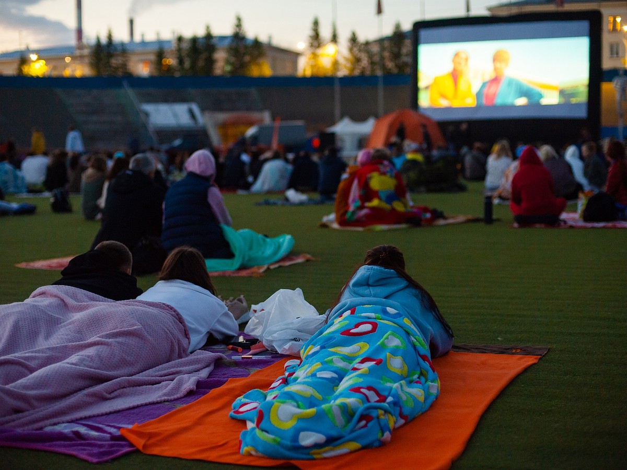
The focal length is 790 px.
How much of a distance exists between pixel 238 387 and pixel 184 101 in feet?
123

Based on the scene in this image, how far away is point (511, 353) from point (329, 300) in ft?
6.21

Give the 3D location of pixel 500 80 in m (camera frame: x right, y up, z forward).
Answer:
(6.08, 5.05, 25.80)

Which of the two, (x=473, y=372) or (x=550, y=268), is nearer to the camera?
(x=473, y=372)

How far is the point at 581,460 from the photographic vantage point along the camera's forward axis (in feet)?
8.95

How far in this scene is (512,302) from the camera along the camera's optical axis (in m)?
5.68

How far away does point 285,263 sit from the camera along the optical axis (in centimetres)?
770

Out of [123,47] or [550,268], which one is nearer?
[550,268]

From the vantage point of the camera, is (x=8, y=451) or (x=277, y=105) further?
(x=277, y=105)

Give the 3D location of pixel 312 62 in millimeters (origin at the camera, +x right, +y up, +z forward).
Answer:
(-121, 16051, 73625)

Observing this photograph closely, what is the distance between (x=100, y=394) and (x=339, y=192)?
7.88 metres

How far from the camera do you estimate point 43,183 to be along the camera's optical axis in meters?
20.0

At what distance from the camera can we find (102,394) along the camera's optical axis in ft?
10.9

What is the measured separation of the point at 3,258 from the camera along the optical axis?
8.57 meters

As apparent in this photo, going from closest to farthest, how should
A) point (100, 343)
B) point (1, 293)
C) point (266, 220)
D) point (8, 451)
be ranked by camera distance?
1. point (8, 451)
2. point (100, 343)
3. point (1, 293)
4. point (266, 220)

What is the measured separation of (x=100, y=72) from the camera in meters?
66.8

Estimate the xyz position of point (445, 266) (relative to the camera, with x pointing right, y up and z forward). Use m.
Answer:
(1.25, -0.29, 7.49)

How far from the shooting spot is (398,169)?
17938 mm

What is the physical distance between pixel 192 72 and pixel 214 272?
5916cm

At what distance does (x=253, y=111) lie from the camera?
3925 centimetres

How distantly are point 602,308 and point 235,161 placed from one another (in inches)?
604

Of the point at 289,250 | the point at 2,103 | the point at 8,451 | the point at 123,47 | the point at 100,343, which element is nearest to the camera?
the point at 8,451

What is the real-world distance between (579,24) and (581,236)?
1762cm
